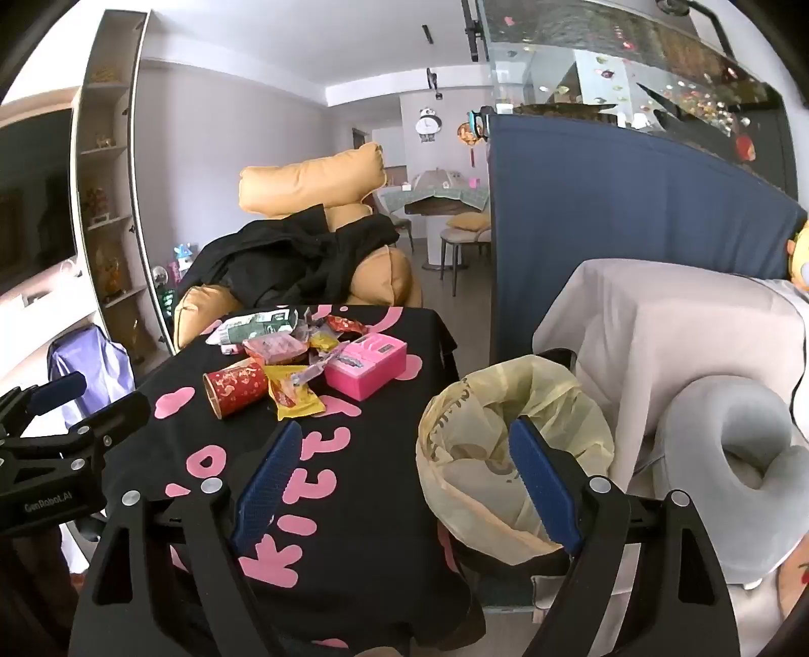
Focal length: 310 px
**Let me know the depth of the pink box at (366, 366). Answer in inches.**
~16.6 in

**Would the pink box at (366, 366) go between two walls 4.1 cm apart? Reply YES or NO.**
NO

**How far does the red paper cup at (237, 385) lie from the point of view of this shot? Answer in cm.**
~37.6 cm

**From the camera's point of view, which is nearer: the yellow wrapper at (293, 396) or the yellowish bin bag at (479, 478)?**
the yellowish bin bag

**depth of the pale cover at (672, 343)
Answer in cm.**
~28.0 cm

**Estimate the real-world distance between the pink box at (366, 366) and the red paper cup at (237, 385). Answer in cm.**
~18.2 cm

